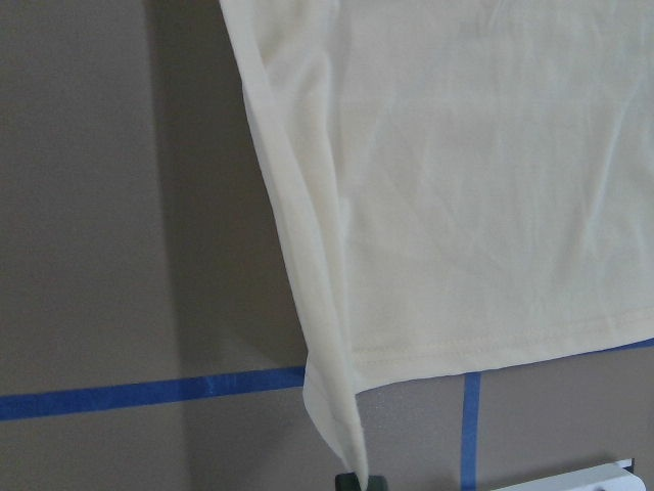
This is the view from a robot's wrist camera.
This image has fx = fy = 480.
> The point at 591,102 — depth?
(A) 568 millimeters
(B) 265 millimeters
B
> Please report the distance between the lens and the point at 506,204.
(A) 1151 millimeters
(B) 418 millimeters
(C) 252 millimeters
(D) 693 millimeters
C
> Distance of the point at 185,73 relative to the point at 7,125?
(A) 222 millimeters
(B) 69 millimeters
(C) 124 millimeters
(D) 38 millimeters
B
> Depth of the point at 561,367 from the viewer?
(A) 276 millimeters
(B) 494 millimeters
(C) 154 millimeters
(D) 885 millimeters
A
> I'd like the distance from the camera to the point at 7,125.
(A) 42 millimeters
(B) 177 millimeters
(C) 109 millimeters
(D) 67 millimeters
B
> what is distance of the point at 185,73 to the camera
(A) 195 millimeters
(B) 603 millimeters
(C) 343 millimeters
A
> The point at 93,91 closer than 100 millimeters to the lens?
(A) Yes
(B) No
B
